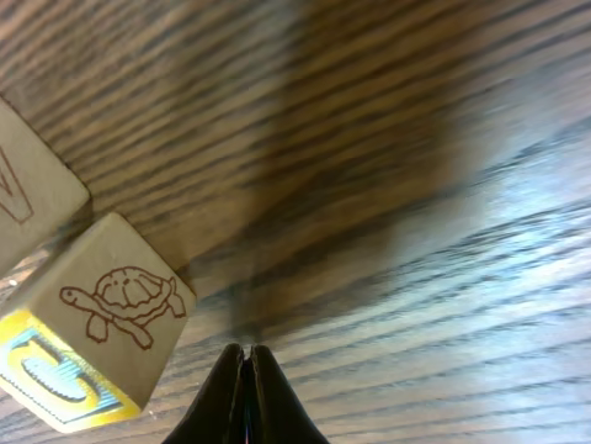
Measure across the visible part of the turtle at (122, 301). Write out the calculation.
Real span ≈ 1.6 cm
Edges: (111, 270), (137, 343)
Span in the image = √((137 − 111)² + (343 − 270)²) = 77 px
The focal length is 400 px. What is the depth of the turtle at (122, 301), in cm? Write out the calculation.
Distance from the camera = focal length × real span ÷ span in the image = 400 × 1.6 ÷ 77 = 8.3 cm
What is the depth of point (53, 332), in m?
0.07
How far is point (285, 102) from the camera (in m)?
0.07
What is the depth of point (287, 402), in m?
0.07
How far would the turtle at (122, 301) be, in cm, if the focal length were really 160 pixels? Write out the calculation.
Distance from the camera = focal length × real span ÷ span in the image = 160 × 1.6 ÷ 77 = 3.3 cm
